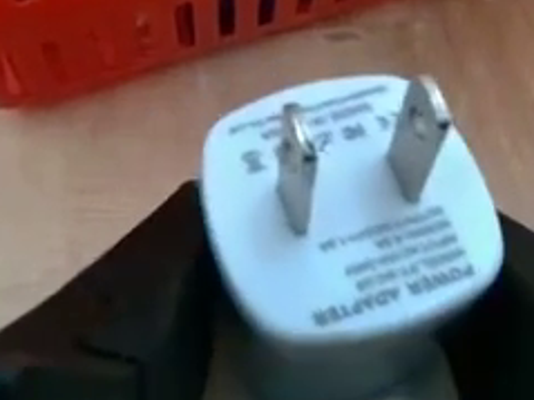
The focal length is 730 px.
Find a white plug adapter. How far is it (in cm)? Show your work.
Pixel: (349, 235)
Opposite edges: (219, 273), (492, 198)
Span in pixels = sqrt((492 - 219)**2 + (273 - 198)**2) = 283 px
Actual span ~ 2.9 cm
Distance = focal length * actual span / span in pixels = 730 * 2.9 / 283 = 7.5 cm
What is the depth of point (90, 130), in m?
0.13
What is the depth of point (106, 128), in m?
0.13
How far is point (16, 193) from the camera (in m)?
0.12
